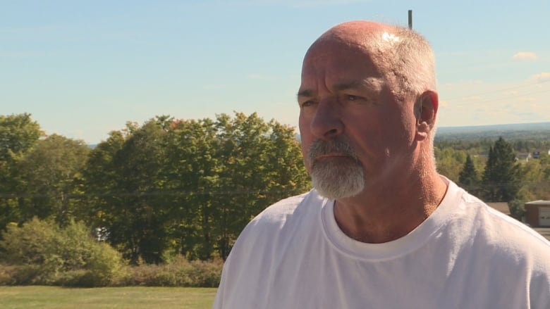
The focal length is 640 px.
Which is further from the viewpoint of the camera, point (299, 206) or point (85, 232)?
point (85, 232)

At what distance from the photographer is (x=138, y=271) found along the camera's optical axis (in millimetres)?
34344

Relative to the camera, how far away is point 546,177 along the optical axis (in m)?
62.0

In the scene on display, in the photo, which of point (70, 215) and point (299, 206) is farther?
point (70, 215)

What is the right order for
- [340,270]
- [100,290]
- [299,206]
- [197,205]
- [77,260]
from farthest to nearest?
[197,205] → [77,260] → [100,290] → [299,206] → [340,270]

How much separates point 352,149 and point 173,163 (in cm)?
4688

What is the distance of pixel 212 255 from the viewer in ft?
155

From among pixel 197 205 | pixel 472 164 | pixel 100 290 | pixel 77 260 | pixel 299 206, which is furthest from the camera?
pixel 472 164

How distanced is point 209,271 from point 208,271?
4cm

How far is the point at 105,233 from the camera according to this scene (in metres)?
49.3

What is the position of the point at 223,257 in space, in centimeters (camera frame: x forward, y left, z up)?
(4647, 371, -751)

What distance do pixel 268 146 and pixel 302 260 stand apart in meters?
45.7

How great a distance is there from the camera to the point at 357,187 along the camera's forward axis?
2004mm

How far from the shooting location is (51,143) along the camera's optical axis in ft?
173

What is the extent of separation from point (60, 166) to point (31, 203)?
370cm

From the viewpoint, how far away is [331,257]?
2.11 m

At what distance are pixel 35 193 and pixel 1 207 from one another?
2.87 metres

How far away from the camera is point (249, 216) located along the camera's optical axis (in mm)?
47594

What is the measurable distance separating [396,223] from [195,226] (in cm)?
4676

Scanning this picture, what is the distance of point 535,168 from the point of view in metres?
64.0

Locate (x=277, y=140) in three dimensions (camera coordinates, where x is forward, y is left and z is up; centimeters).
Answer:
(4803, -18, 106)

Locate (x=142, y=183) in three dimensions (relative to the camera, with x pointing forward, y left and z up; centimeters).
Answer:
(4897, 1010, -221)
